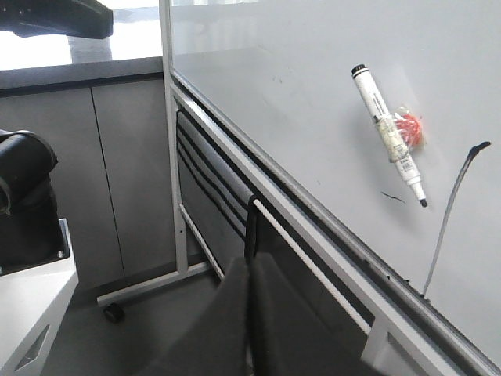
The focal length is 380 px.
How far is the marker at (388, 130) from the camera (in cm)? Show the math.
Real size ≈ 13.9 cm
Opposite edges: (358, 65), (424, 207)
Size in the image = √((424 − 358)² + (207 − 65)²) = 157 px
Distance = focal length × real size / size in the image = 380 × 13.9 / 157 = 33.6 cm
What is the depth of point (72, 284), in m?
0.487
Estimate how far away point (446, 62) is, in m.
0.292
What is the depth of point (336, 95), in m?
0.410
